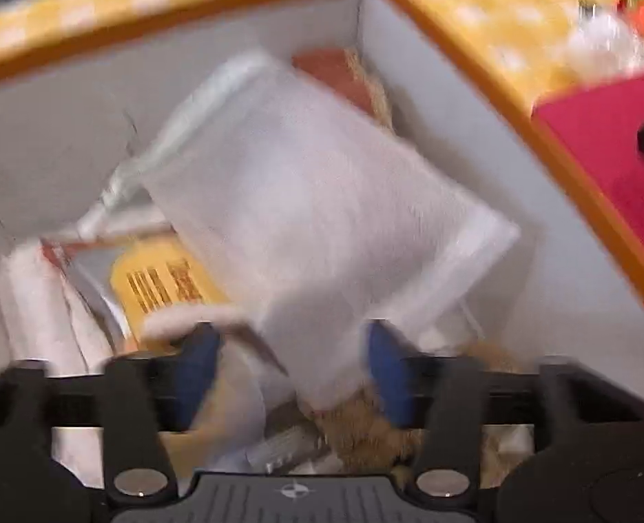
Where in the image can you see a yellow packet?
(161,288)

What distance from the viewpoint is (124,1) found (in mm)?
363

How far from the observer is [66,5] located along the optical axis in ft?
1.176

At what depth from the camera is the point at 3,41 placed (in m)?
0.334

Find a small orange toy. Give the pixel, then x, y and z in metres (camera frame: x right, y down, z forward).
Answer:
(643, 9), at (0.314, -0.230, 0.379)

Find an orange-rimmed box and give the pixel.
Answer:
(471, 54)

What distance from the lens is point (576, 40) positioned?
11.91 inches

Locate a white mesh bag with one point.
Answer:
[326,212]

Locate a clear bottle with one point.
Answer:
(602, 40)
